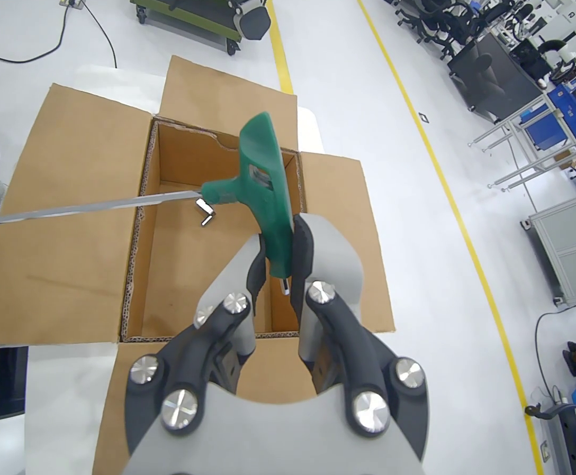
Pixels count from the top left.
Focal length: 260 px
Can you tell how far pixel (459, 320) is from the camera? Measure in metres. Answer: 1.56
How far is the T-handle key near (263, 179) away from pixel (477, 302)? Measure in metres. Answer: 2.13
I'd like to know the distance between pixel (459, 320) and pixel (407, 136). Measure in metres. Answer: 1.46
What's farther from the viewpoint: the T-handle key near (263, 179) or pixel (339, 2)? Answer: pixel (339, 2)
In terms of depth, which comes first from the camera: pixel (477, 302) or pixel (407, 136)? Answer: pixel (477, 302)
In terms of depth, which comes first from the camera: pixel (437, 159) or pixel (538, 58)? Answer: pixel (437, 159)
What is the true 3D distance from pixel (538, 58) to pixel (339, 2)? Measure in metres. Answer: 2.33
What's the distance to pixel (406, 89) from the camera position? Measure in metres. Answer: 2.38
